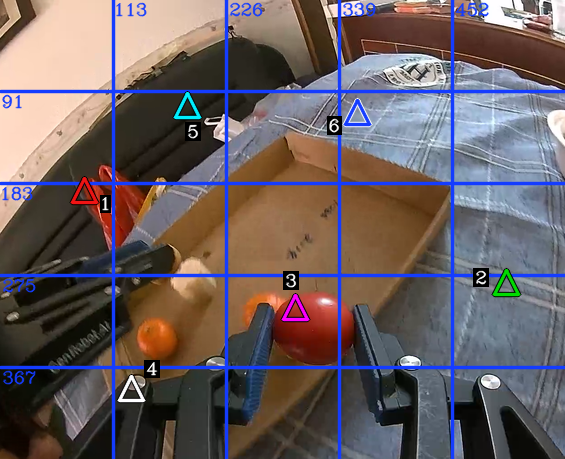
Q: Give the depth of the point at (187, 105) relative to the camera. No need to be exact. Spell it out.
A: one hundred centimetres
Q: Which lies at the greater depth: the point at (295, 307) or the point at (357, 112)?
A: the point at (357, 112)
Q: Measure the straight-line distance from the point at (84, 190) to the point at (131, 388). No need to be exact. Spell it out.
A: one hundred seven centimetres
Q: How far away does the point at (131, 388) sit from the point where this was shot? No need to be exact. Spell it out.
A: six centimetres
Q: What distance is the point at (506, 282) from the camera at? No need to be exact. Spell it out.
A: fifteen centimetres
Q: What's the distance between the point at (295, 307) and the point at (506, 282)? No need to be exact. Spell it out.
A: sixteen centimetres
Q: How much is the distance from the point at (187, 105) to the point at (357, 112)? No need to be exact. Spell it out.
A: eighty-seven centimetres
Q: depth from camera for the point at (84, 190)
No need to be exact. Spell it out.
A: eighty-four centimetres
